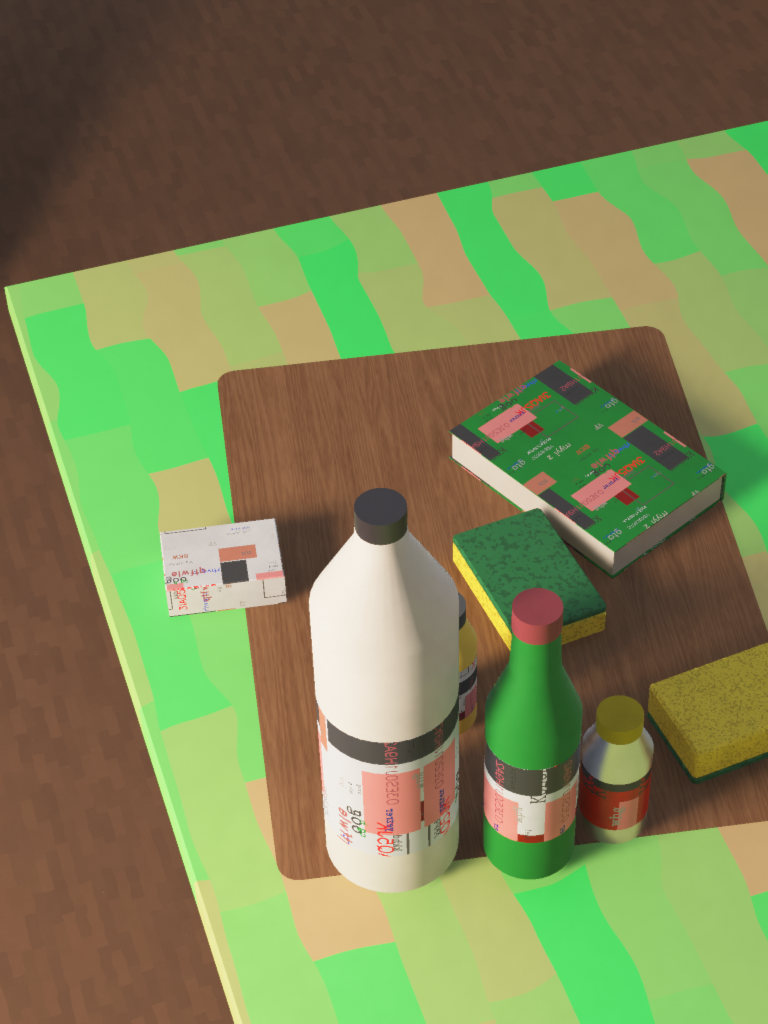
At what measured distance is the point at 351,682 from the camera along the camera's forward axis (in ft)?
4.179

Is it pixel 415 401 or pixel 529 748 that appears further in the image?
pixel 415 401

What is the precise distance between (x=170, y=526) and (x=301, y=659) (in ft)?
0.559

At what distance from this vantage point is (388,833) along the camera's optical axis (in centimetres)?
137.0

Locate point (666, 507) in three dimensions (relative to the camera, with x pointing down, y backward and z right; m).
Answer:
(-0.003, -1.617, 0.209)

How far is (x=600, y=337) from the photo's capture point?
179.7 centimetres

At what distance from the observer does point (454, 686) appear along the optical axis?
1.312m

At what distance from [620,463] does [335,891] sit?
422 millimetres

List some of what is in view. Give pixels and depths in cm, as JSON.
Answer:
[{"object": "sponge", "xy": [523, 565], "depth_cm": 158.2}, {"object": "bottle", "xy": [615, 772], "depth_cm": 138.6}]

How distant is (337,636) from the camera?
125.7 centimetres

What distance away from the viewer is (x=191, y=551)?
1596 mm

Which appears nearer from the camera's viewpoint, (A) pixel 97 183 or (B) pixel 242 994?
(B) pixel 242 994

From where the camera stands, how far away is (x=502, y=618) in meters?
1.551

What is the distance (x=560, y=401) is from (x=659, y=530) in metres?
0.145

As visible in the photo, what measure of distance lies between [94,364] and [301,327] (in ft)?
0.570

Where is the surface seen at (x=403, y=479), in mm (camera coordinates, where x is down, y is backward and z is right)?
(-25, -1685, 15)

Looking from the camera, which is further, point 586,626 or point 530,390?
point 530,390

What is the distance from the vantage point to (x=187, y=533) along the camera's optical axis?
1.609m
